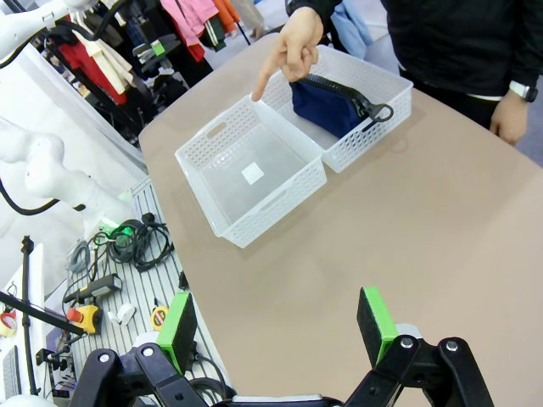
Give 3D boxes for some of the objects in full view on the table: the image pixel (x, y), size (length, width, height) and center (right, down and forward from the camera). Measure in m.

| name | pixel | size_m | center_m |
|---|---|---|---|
| white plastic basket | [249, 167] | [0.304, 0.224, 0.074] | [-0.053, -0.080, 0.599] |

